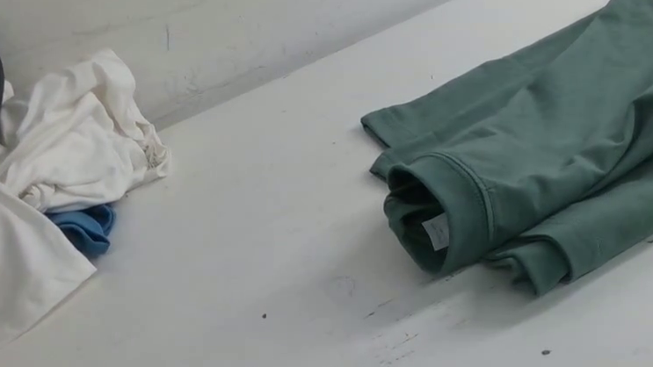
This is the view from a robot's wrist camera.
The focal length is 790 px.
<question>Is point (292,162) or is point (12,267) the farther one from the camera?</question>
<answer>point (292,162)</answer>
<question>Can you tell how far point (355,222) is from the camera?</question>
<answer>55.9 centimetres</answer>
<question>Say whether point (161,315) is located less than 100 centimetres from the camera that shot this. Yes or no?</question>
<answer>yes</answer>
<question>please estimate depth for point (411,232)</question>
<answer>47.8 centimetres</answer>
